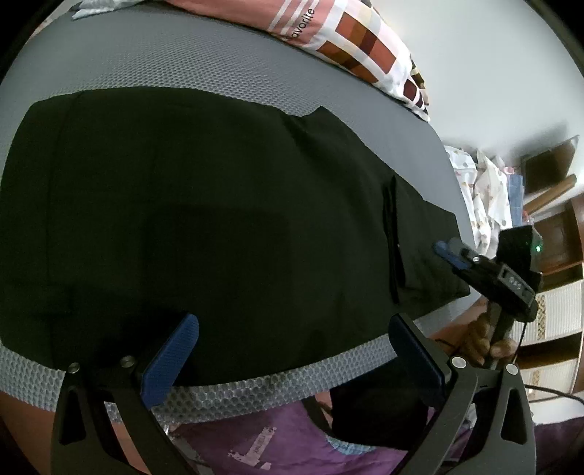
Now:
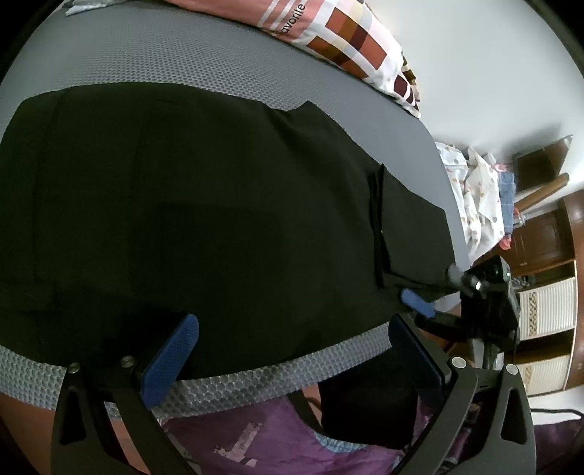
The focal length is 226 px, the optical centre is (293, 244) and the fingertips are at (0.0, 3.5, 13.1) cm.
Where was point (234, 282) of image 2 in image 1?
[245, 288]
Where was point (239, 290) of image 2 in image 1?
[250, 296]
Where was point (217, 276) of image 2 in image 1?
[228, 280]
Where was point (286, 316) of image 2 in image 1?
[297, 324]
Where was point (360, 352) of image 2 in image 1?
[370, 359]
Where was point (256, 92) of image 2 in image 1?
[269, 97]
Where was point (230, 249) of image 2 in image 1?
[242, 254]
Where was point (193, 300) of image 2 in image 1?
[202, 303]
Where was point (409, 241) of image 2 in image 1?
[421, 248]
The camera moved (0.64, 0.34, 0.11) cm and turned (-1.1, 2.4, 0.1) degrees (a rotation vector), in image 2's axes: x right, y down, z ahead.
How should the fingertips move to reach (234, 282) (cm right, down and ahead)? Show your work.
In image 1: (245, 288)
Lens distortion: small
Without the rotation = (245, 288) rotated by (1.1, -2.4, -0.1) degrees = (235, 284)
Parallax in y = 284 - 282 = 2 px, too small to triangulate
Depth by eye ~ 13.3 cm
Right of the camera = (x - centre x) * depth / focal length = (234 - 293) * 13.3 / 226 = -3.5 cm
Down from the camera = (y - centre y) * depth / focal length = (282 - 244) * 13.3 / 226 = 2.2 cm
Offset = (right, down, depth) - fingertips = (-3.5, 2.2, 13.3) - (0.0, 3.5, 13.1) = (-3.5, -1.3, 0.2) cm
Is that point where the fingertips would close? maybe
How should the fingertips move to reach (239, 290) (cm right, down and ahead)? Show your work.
In image 1: (250, 296)
Lens distortion: small
Without the rotation = (250, 296) rotated by (1.1, -2.4, -0.1) degrees = (240, 292)
Parallax in y = 292 - 290 = 2 px, too small to triangulate
Depth by eye ~ 13.5 cm
Right of the camera = (x - centre x) * depth / focal length = (239 - 293) * 13.5 / 226 = -3.2 cm
Down from the camera = (y - centre y) * depth / focal length = (290 - 244) * 13.5 / 226 = 2.7 cm
Offset = (right, down, depth) - fingertips = (-3.2, 2.7, 13.5) - (0.0, 3.5, 13.1) = (-3.2, -0.8, 0.4) cm
Is that point where the fingertips would close? maybe
